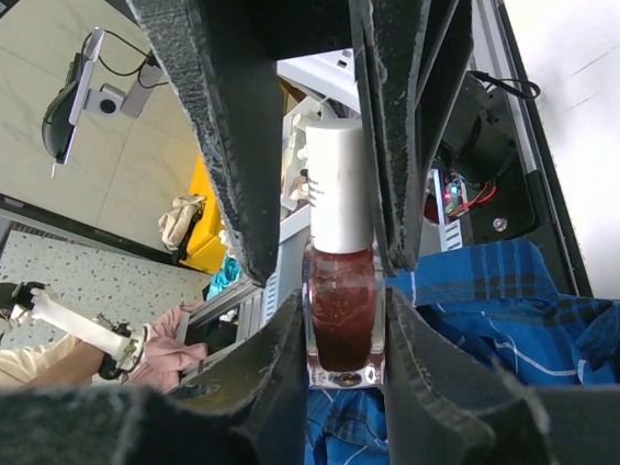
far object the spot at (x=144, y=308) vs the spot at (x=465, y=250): the spot at (x=144, y=308)
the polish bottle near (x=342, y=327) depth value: 11.3 centimeters
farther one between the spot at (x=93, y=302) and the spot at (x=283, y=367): the spot at (x=93, y=302)
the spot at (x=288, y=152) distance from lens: 88.1 centimeters
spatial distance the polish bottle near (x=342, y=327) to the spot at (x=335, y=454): 38.0 centimeters
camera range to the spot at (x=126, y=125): 282.6 centimeters
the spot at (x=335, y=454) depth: 44.4 centimeters
